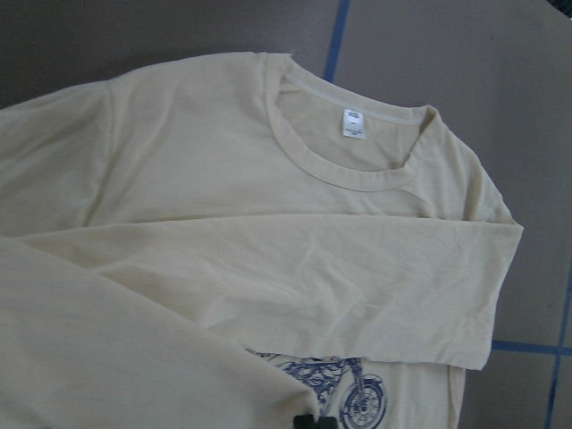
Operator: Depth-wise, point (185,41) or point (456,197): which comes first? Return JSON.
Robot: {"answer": "point (185,41)"}
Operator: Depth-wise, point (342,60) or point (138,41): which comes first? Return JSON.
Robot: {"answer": "point (138,41)"}
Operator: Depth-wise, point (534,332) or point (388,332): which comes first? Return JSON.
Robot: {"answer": "point (388,332)"}
